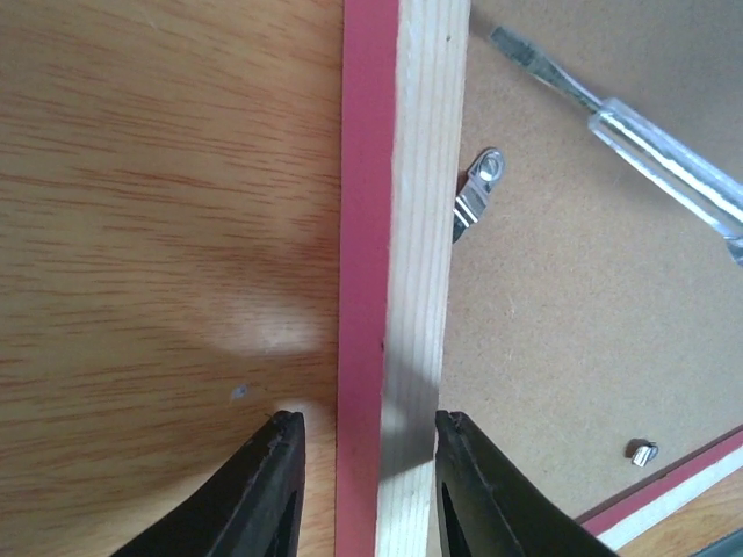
Q1. To shift a zoomed-in viewing window from the screwdriver near <700, 186> over to the small metal clip near <485, 171>, would the window move right or left?
A1. left

Q2. In the camera's view, which direction should the gripper travel to reach the screwdriver near <700, 186>, right or left?
A2. right

Q3. Would the small metal clip near <485, 171> appear on the left or right if this photo were shown mirrored?
A3. left

